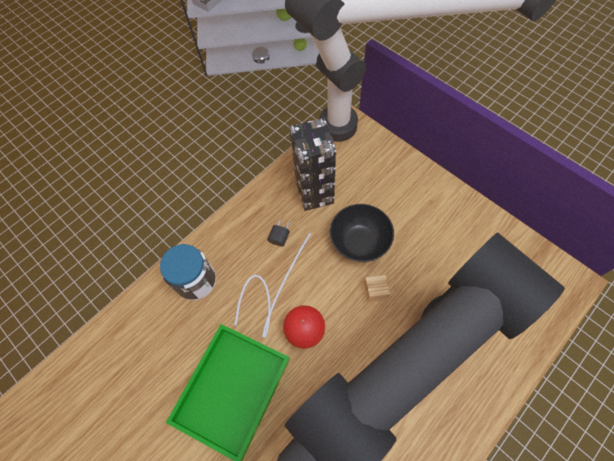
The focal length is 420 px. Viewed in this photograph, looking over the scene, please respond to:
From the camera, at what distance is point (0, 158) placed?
1923 millimetres

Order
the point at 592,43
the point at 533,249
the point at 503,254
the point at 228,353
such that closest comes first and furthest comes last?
the point at 503,254
the point at 228,353
the point at 533,249
the point at 592,43

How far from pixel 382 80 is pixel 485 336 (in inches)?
28.67

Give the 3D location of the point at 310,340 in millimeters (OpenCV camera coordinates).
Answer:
(6, 191, 734)

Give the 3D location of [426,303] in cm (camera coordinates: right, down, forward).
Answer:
(23.2, 14.1, 81.2)

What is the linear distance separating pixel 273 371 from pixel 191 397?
0.15 m

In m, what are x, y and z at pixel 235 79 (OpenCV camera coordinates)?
(-0.353, -0.742, 2.075)

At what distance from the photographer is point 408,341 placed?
18.09 inches

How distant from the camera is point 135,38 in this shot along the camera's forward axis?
7.303 ft

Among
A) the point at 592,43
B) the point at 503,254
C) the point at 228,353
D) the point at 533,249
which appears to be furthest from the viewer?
the point at 592,43

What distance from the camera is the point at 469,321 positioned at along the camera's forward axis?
0.45m

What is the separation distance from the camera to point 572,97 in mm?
1947

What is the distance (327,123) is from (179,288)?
49.1cm

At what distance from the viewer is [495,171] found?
94.6 centimetres

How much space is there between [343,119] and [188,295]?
50.1 centimetres

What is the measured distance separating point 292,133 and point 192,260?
0.29 m

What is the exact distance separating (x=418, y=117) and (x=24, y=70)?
212.1 cm

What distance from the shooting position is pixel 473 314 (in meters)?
0.45

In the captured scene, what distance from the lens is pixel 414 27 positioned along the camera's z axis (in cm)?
218.5

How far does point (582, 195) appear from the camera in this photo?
817 millimetres

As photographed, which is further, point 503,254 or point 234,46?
point 234,46

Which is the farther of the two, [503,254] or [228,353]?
[228,353]
